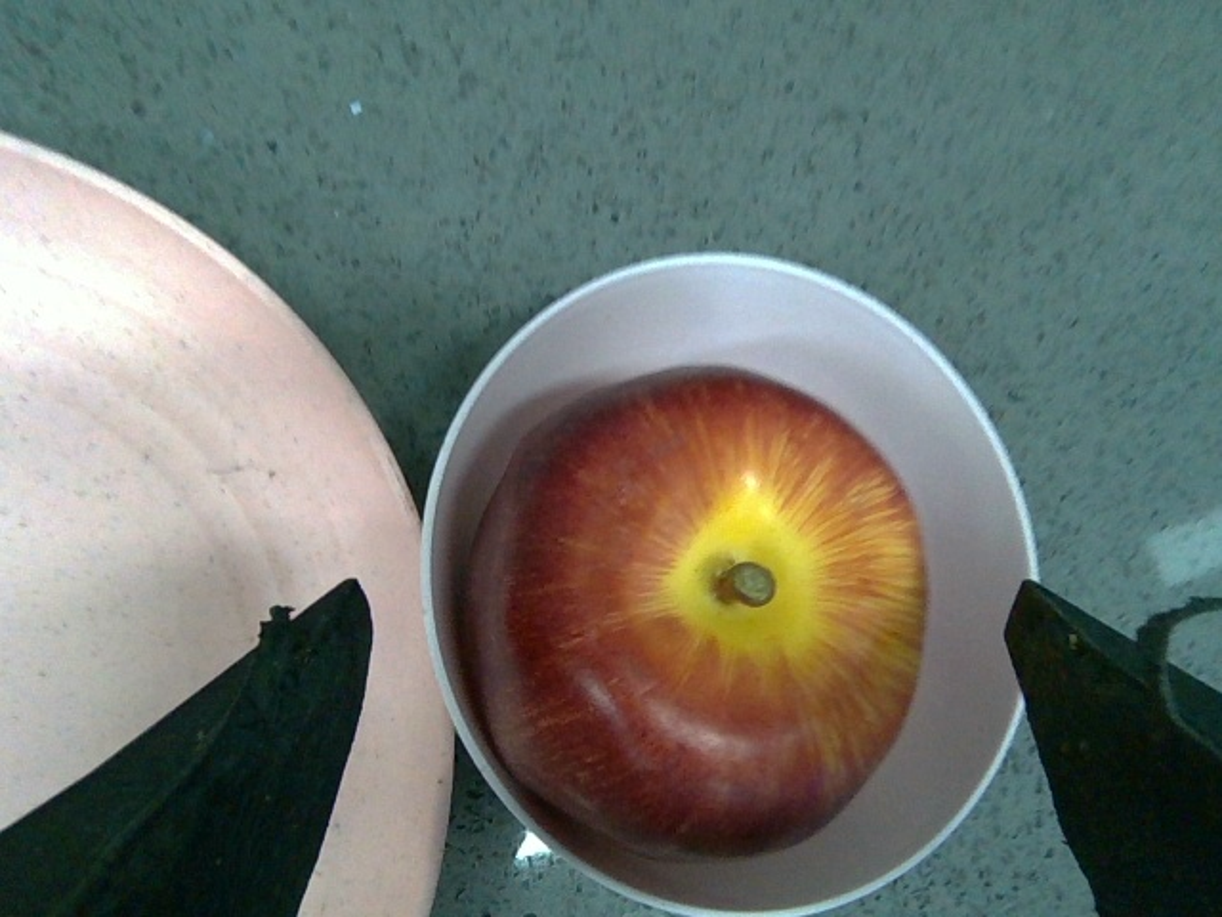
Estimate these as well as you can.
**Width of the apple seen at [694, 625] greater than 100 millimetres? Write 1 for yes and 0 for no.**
0

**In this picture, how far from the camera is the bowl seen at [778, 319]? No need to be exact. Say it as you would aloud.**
One hundred forty-six millimetres

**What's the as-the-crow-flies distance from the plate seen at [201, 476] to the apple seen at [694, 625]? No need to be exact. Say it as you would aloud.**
One hundred six millimetres

